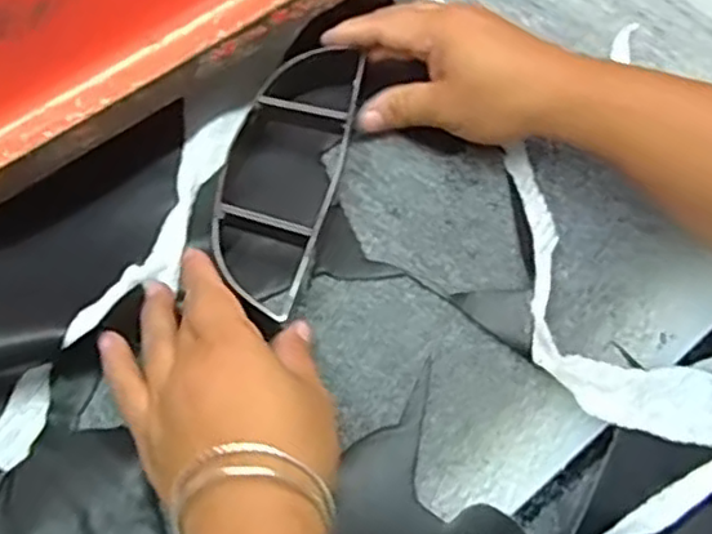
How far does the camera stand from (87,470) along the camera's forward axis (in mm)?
372

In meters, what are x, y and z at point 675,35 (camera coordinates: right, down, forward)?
(0.210, -0.153, 0.529)

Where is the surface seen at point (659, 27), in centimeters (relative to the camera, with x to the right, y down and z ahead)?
(20.1, -15.9, 53.2)

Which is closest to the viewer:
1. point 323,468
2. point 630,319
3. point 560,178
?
point 323,468

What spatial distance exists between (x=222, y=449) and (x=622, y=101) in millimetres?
263

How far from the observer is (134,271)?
418mm

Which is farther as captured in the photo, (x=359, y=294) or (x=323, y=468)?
(x=359, y=294)

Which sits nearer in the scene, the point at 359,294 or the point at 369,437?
the point at 369,437

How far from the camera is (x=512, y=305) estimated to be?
1.390ft

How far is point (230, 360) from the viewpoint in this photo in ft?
1.070

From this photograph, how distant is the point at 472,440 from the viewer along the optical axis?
0.392 metres

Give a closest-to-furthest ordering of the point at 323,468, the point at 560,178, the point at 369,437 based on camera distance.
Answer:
the point at 323,468 < the point at 369,437 < the point at 560,178

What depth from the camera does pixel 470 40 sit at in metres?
0.427

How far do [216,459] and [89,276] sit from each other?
0.152m

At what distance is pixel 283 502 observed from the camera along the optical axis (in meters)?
0.299

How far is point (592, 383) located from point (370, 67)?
22.1cm

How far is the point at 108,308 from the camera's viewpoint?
1.244 feet

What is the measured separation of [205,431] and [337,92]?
0.254m

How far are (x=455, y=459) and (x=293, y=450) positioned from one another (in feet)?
0.350

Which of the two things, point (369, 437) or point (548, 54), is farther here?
point (548, 54)

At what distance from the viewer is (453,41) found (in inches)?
16.82

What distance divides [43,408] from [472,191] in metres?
0.262

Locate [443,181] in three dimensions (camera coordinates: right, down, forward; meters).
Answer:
(0.051, -0.050, 0.463)
